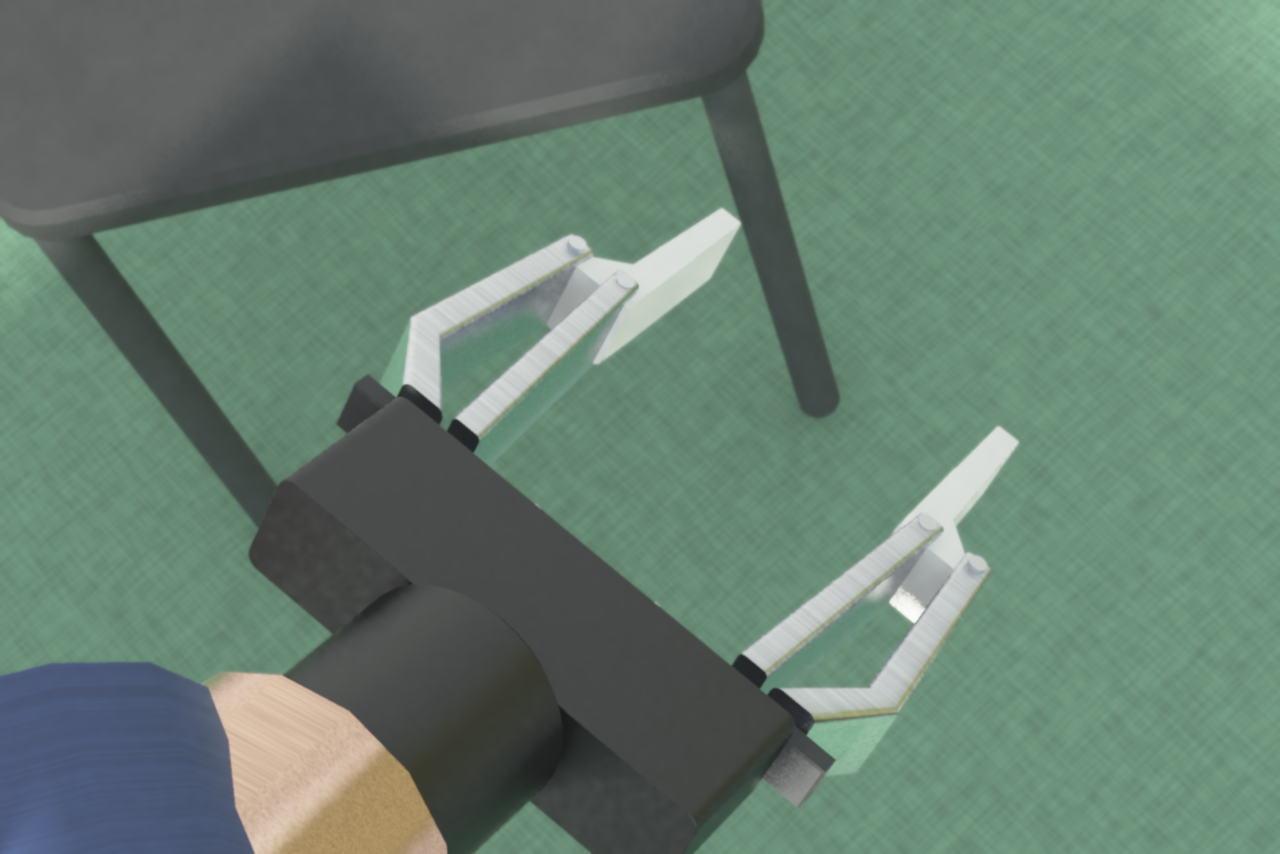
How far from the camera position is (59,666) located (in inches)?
20.59

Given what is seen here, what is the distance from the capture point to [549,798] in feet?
2.051

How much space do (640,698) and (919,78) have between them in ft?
4.955

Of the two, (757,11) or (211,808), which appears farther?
(757,11)

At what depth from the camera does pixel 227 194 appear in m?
1.621

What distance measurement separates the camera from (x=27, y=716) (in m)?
0.516

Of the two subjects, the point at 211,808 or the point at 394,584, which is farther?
the point at 394,584

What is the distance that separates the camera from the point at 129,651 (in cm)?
201.6

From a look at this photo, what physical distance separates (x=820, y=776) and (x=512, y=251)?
4.825 feet

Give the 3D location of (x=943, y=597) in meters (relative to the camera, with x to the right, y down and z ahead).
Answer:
(0.069, 0.039, 0.681)

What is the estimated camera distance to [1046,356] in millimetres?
1983

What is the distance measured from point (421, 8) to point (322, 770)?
1121mm

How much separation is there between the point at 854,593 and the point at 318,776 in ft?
0.536

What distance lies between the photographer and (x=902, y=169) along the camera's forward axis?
6.762ft

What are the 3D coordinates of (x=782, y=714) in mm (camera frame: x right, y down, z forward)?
(30, 61, 634)

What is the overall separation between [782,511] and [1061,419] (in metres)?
0.193

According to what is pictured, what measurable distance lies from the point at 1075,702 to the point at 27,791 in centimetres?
142.9

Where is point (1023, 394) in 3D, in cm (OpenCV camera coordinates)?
(25.4, -2.1, 197.5)

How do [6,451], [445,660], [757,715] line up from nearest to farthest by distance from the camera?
[445,660] < [757,715] < [6,451]

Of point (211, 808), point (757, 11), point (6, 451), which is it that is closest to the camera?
point (211, 808)

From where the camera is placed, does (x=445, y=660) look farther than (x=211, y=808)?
Yes

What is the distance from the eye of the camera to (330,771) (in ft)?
1.806

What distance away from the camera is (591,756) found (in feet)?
2.010
